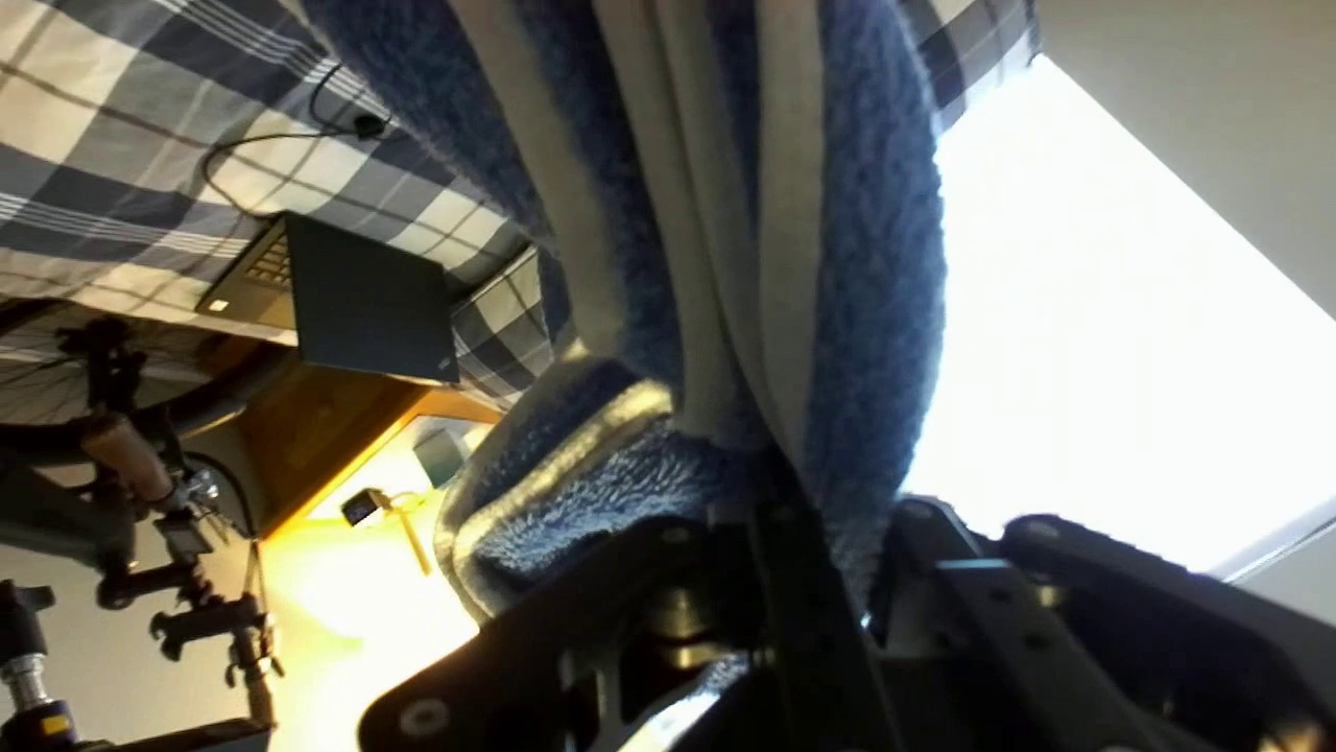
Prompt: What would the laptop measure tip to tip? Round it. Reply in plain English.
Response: Along its longest axis, the laptop measures 0.4 metres.

